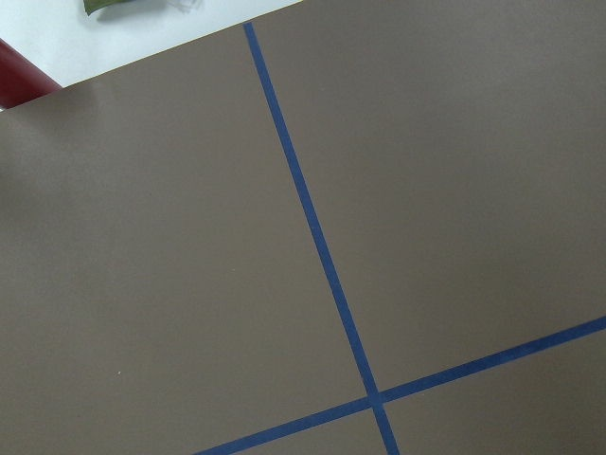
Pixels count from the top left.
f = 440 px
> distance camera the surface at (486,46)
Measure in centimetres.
Around 44 centimetres.
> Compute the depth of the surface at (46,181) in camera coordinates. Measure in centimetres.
Around 46 centimetres.
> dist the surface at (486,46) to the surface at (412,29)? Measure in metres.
Around 0.07 metres.
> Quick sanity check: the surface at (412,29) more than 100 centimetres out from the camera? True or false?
False.
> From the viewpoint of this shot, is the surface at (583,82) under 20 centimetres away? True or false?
False.
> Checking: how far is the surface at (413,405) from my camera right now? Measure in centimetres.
Around 38 centimetres.
